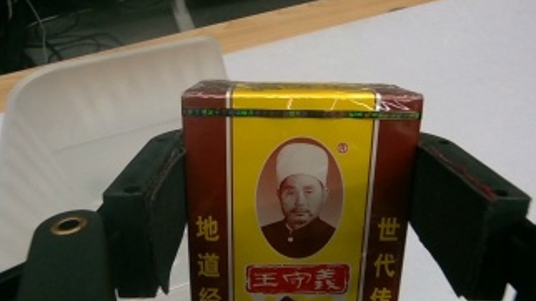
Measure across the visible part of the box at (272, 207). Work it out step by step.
Physical size ≈ 5.5 cm
Edge pixels: (188, 207), (406, 207)
Size in pixels = 406 − 188 = 218 px
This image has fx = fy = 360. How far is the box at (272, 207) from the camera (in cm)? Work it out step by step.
Distance from the camera = focal length × physical size ÷ size in pixels = 360 × 5.5 ÷ 218 = 9.1 cm
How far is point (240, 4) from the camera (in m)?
1.632
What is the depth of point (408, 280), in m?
0.220
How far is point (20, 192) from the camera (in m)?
0.174
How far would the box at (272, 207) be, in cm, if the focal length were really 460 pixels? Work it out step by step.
Distance from the camera = focal length × physical size ÷ size in pixels = 460 × 5.5 ÷ 218 = 11.6 cm
